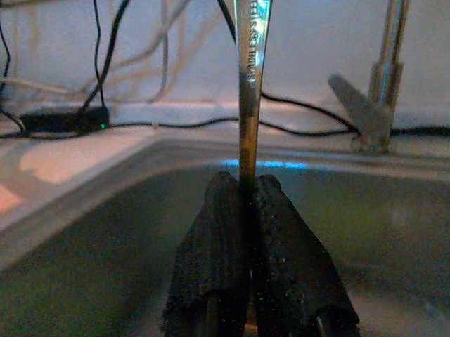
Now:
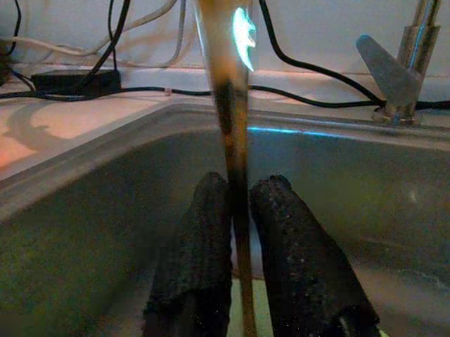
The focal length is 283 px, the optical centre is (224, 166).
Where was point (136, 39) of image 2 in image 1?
[122, 76]
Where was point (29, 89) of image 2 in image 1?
[18, 128]
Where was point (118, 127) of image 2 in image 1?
[107, 167]
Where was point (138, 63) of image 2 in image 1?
[126, 98]
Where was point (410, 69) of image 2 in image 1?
[382, 103]
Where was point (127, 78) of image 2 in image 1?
[115, 113]
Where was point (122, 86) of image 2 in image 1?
[111, 122]
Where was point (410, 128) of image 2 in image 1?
[387, 156]
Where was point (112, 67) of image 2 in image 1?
[100, 104]
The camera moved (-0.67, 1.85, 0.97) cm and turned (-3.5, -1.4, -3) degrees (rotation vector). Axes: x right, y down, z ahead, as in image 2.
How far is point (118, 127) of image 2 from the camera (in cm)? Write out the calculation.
Match in image 1: (107, 167)
Lens distortion: small
With the camera's turn undone = (107, 167) rotated by (3.5, 1.4, 3) degrees = (115, 144)
Shift in y = 144 - 127 = 17 px
Pixels from centre = 144 - 166 = -22 px
Depth = (focal length × move down - pixels from centre × move ahead) / shift = (283 × 1.85 - (-22) × 0.97) / 17 = (523.55 - (-21.34)) / 17 = 544.89 / 17 = 32.1 cm
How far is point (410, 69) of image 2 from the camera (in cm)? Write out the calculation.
Match in image 1: (382, 103)
Lens distortion: small
With the camera's turn undone = (382, 103) rotated by (3.5, 1.4, 3) degrees = (397, 92)
Shift in y = 92 - 69 = 23 px
Pixels from centre = 92 - 166 = -74 px
Depth = (focal length × move down - pixels from centre × move ahead) / shift = (283 × 1.85 - (-74) × 0.97) / 23 = (523.55 - (-71.78)) / 23 = 595.33 / 23 = 25.9 cm
